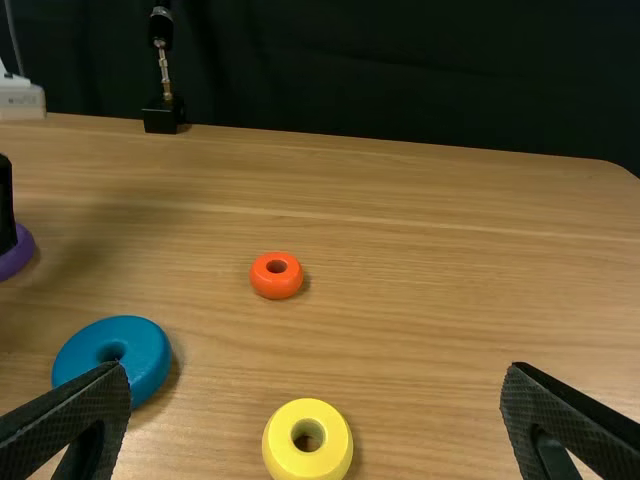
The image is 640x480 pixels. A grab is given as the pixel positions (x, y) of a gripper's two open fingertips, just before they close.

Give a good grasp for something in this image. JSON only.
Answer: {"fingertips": [[237, 281], [314, 282]]}

